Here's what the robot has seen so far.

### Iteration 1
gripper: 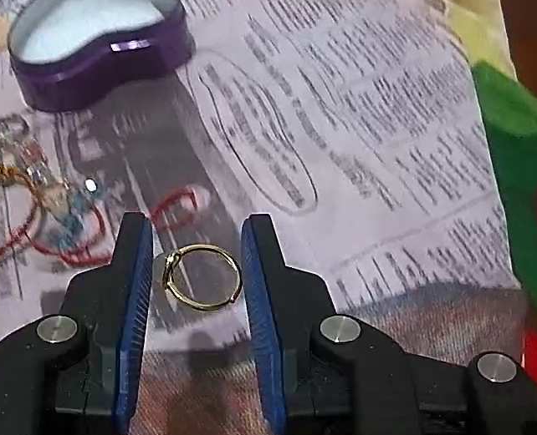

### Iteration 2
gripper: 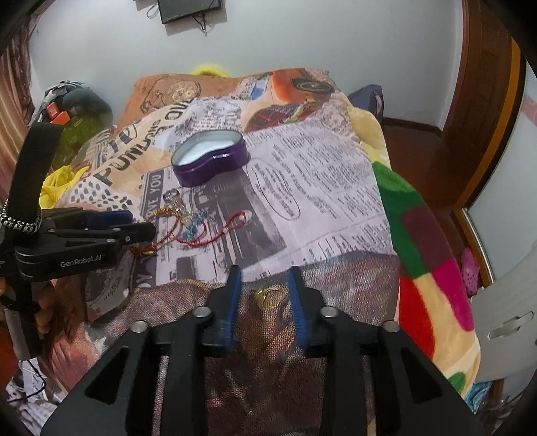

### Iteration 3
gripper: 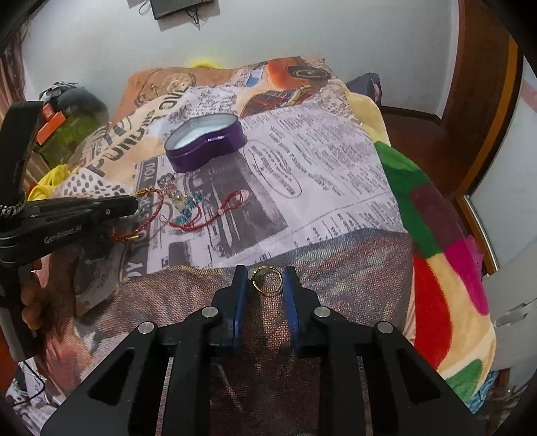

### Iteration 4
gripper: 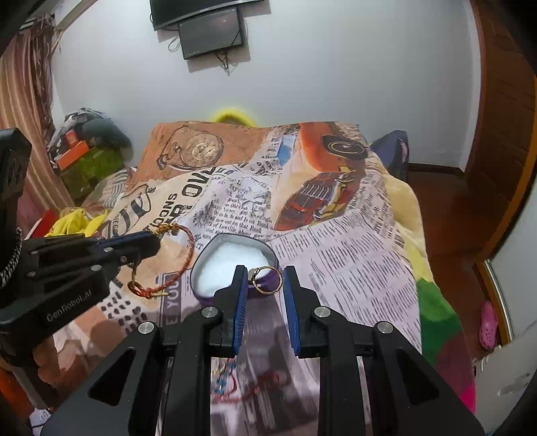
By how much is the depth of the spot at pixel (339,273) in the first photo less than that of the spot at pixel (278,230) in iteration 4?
11.2 cm
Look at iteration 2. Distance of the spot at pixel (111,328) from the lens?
About 11.4 cm
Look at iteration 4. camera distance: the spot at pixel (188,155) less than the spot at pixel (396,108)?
Yes
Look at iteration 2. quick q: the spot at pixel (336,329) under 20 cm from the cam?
Yes
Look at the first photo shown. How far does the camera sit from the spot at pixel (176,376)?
About 16.8 cm
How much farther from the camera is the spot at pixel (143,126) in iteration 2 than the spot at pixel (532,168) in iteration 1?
12.6 cm
